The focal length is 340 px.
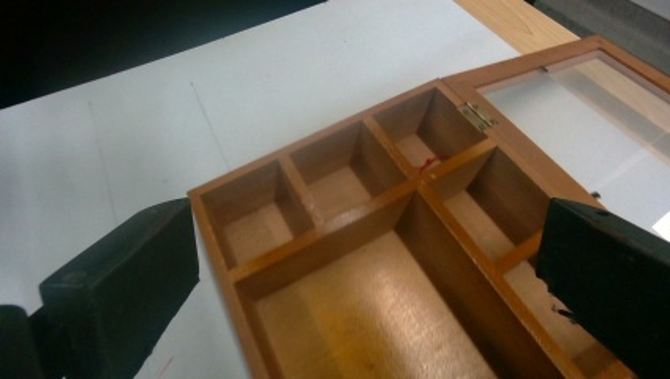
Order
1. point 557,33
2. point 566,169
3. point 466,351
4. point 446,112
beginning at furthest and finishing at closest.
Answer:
1. point 557,33
2. point 566,169
3. point 446,112
4. point 466,351

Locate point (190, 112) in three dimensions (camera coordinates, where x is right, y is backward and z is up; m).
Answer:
(-0.131, -0.311, 0.069)

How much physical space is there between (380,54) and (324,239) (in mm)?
228

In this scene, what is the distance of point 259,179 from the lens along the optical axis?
22.6 cm

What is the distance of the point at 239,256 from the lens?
9.33 inches

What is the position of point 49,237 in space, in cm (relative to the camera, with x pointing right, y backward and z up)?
(-21.1, -25.3, -3.6)

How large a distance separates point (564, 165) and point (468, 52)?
0.473 ft

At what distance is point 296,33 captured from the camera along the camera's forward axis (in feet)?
1.192

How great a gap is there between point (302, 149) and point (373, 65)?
157 millimetres

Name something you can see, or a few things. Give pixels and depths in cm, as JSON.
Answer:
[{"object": "hinge", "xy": [476, 116], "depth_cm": 23.2}]

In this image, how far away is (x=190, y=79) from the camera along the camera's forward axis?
1.093 feet

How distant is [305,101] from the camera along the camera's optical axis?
1.028 ft

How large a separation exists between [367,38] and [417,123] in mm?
137

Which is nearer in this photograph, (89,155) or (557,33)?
(89,155)

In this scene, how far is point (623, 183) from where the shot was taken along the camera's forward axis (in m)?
0.261

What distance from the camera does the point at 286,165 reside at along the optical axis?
0.216m

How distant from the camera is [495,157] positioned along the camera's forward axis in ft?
0.727

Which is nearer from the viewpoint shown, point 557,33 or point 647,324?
point 647,324
